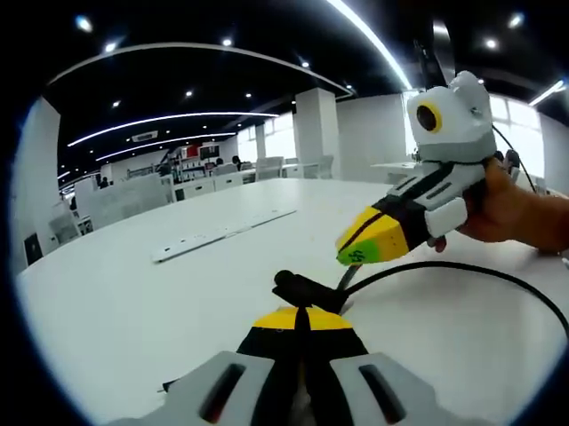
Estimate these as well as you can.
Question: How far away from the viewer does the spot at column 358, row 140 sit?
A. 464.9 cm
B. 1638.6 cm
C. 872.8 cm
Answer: A

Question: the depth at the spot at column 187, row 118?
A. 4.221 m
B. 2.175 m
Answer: A

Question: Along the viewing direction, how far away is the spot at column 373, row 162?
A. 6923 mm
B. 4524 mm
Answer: B

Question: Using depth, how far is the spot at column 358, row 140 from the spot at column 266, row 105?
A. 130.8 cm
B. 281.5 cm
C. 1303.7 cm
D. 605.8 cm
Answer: B

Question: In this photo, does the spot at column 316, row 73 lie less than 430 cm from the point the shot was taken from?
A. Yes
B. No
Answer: A

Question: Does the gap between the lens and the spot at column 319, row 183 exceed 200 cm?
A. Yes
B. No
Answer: B

